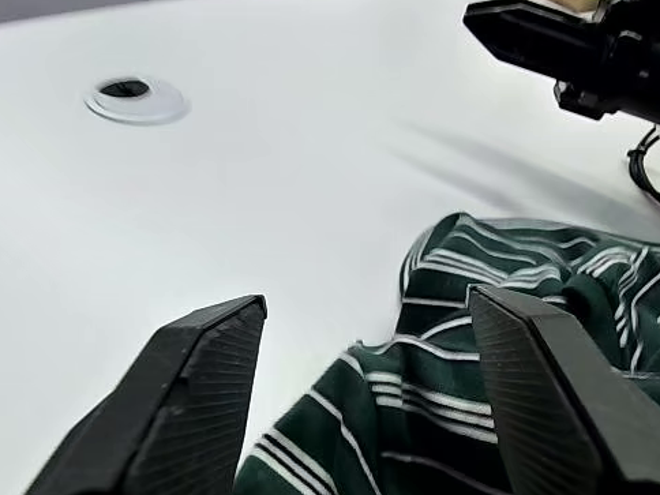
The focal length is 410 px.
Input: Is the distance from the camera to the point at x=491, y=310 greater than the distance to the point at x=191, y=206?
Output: No
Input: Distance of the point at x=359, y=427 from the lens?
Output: 140 millimeters
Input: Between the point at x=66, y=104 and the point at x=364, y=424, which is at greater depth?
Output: The point at x=66, y=104
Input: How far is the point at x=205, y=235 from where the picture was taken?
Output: 219 millimeters
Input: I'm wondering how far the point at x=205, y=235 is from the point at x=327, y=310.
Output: 77 millimeters
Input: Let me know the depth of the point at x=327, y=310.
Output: 198 millimeters
